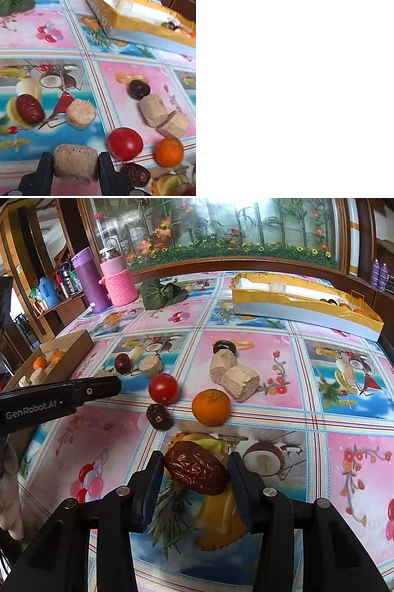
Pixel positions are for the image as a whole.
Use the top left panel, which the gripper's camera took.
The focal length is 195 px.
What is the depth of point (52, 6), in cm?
34.0
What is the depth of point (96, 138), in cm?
18.4
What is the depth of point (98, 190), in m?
0.15
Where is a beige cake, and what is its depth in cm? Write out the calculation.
Location: (75, 166)
Edges: (73, 180), (77, 145)
Size in pixels = sqrt((77 - 73)^2 + (180 - 145)^2) = 35 px
Physical size ≈ 2.2 cm
Depth = focal length * physical size / size in pixels = 195 * 2.2 / 35 = 12.3 cm
